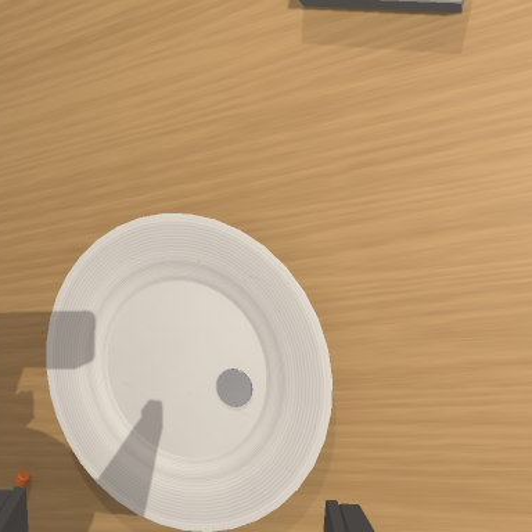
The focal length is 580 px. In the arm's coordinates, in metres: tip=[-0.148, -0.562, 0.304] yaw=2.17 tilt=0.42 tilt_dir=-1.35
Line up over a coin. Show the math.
Coin: pixel (234, 387)
Where the gripper would land: (375, 325)
Error right in the image ≈ -0.089 m
Error up in the image ≈ -0.051 m
Image right, in the arm's axes = (cos(yaw), sin(yaw)) = (cos(2.17), sin(2.17)) = (-0.564, 0.826)
Image up, in the arm's axes = (-sin(yaw), cos(yaw)) = (-0.826, -0.564)
Move = error right * image right + error up * image up = -0.089 * (-0.564, 0.826) + (-0.051) * (-0.826, -0.564) = (0.092, -0.045) m
Goal = tip + move = (-0.148, -0.562) + (0.092, -0.045) = (-0.056, -0.607) m
Distance to move = sqrt(0.092^2 + (-0.045)^2) = 0.102 m
Lined up before the move (within 0.02 m)? 0.102 >= 0.02, so no
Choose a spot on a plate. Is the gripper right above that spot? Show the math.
Plate: pixel (168, 360)
Where the gripper would land: (375, 325)
Error right in the image ≈ -0.142 m
Error up in the image ≈ -0.040 m
Image right, in the arm's axes = (cos(yaw), sin(yaw)) = (cos(2.17), sin(2.17)) = (-0.564, 0.826)
Image up, in the arm's axes = (-sin(yaw), cos(yaw)) = (-0.826, -0.564)
Move = error right * image right + error up * image up = -0.142 * (-0.564, 0.826) + (-0.040) * (-0.826, -0.564) = (0.113, -0.095) m
Goal = tip + move = (-0.148, -0.562) + (0.113, -0.095) = (-0.035, -0.657) m
Distance to move = sqrt(0.113^2 + (-0.095)^2) = 0.148 m
Lined up (within 0.02 m)? 0.148 >= 0.02, so no
